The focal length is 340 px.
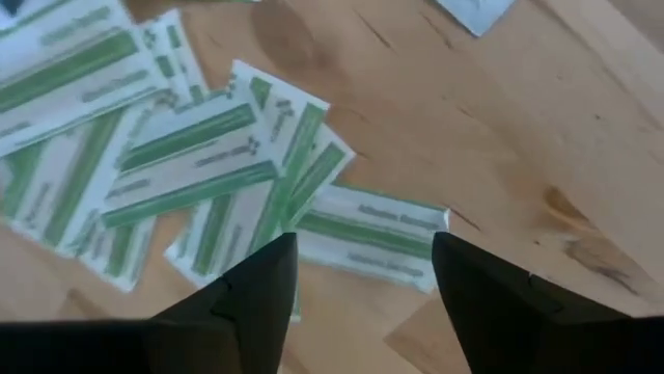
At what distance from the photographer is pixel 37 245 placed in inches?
6.18

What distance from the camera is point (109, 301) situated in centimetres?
16.1

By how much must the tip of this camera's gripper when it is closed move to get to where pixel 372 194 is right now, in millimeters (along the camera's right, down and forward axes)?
(2, -16, 11)

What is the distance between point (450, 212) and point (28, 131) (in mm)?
167

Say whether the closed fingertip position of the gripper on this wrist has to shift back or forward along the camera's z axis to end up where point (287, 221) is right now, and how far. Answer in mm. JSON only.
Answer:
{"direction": "forward", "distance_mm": 21}

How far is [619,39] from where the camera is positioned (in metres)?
0.093

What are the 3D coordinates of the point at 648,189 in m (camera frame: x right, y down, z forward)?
(0.097, 0.001, 0.104)

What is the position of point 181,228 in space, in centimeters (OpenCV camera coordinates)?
(-6.5, 1.7, 14.0)

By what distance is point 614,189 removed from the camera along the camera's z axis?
0.105 m

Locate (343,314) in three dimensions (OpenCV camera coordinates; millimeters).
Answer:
(2, 52, 139)

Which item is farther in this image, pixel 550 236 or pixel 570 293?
pixel 550 236

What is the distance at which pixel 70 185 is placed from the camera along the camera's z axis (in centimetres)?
14.1

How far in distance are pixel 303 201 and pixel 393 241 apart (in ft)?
0.120

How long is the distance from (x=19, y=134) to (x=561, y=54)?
0.650 feet

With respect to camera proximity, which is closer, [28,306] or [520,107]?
[520,107]

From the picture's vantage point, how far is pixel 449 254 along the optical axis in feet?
0.302

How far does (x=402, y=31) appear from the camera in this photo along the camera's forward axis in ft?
0.336

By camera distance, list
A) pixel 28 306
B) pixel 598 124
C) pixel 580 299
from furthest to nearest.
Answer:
pixel 28 306
pixel 598 124
pixel 580 299

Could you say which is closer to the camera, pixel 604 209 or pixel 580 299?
pixel 580 299

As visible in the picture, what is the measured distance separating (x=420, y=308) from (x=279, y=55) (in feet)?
0.348

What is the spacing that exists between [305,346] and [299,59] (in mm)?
118

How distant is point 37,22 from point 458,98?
14.6 centimetres

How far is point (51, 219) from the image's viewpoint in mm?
150

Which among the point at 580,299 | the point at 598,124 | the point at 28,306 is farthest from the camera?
the point at 28,306

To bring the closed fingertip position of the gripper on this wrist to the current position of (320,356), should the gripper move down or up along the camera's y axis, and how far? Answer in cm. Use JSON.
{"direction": "down", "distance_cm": 5.6}

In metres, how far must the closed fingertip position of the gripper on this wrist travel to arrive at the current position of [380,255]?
0.020

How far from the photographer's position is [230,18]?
11.0cm
